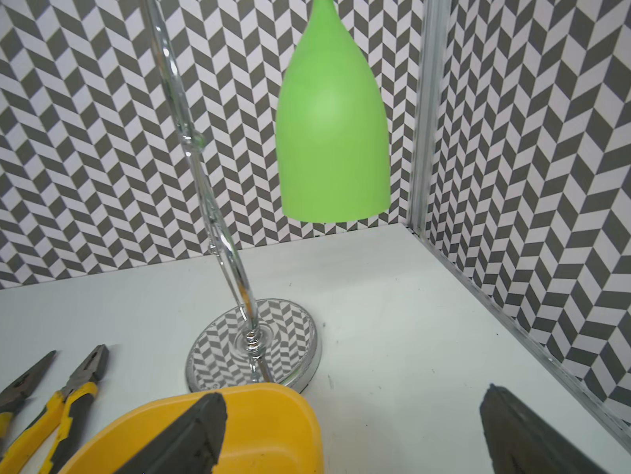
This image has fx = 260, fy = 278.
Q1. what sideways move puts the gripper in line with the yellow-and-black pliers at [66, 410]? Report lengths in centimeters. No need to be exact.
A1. left by 26cm

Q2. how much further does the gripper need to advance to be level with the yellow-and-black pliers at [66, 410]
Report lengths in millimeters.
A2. 95mm

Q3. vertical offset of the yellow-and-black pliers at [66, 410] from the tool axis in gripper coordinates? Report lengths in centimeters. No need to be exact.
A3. down by 15cm

